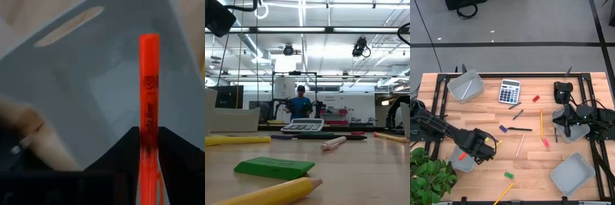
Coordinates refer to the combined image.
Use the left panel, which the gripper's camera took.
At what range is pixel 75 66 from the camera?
214 mm

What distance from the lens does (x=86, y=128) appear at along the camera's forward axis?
0.805ft

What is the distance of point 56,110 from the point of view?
9.83 inches

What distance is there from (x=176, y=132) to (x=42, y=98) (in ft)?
0.56

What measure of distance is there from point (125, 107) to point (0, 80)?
164 mm

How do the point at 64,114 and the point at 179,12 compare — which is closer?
the point at 179,12

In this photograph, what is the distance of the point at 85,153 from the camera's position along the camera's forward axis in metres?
0.27

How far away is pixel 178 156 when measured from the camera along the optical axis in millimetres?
66

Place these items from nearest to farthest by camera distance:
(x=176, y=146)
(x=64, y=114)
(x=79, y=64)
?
(x=176, y=146)
(x=79, y=64)
(x=64, y=114)

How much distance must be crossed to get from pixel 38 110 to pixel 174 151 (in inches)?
8.70

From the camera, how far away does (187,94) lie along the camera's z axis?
0.18 m

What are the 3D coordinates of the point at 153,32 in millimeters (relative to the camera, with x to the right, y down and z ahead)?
(48, -68, 173)

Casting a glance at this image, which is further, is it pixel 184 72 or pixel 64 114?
pixel 64 114

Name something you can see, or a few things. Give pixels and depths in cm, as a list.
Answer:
- stretch (148,136): 9.1 cm
- orange-red crayon (148,85): 8.5 cm

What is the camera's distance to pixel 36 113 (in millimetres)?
263

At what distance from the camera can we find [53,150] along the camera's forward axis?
283 millimetres

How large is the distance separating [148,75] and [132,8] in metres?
0.11

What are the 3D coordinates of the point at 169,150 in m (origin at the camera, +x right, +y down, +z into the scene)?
(0.028, 0.020, 0.075)
